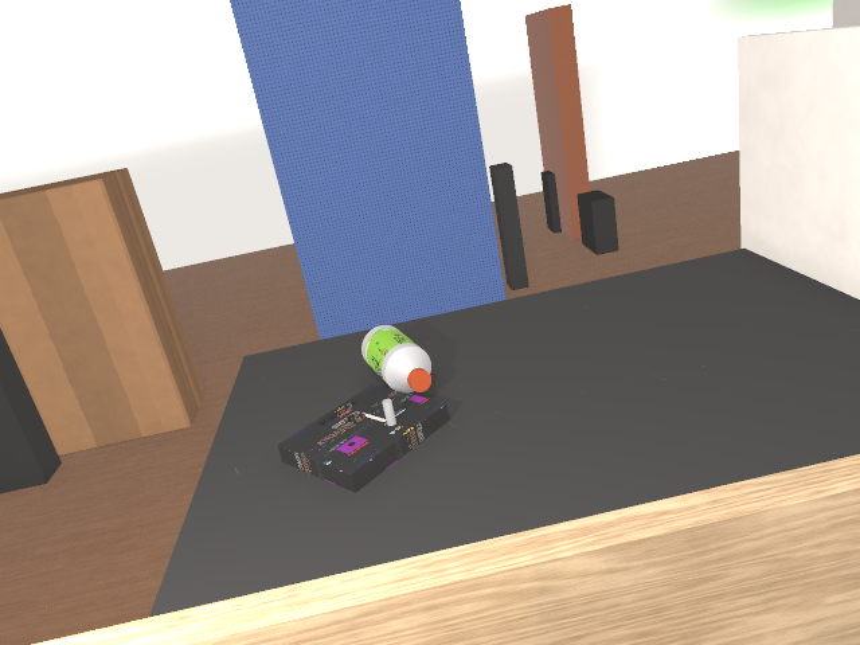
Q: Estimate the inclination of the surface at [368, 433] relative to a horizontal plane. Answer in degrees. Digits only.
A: 0
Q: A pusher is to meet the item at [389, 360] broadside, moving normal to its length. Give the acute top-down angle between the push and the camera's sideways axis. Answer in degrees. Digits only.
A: 19
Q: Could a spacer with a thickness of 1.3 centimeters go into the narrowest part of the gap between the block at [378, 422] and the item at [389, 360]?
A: No
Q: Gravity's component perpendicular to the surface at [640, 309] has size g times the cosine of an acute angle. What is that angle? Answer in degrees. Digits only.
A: 0
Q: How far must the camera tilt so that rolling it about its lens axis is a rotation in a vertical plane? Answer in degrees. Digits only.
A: 21
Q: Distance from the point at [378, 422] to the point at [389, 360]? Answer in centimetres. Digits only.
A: 11.3
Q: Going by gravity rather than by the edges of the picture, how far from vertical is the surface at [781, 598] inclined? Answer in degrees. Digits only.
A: 0
